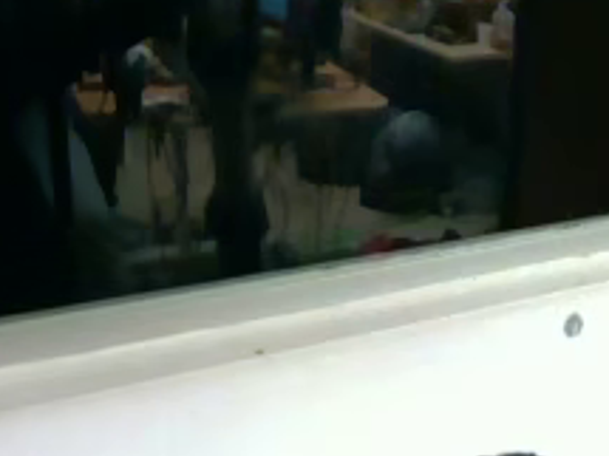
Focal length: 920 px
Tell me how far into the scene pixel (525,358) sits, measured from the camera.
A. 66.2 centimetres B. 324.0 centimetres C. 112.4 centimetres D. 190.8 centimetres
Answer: A
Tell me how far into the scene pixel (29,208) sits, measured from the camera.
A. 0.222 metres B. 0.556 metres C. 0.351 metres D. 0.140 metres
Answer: B
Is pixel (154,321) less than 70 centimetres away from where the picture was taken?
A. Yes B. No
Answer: A
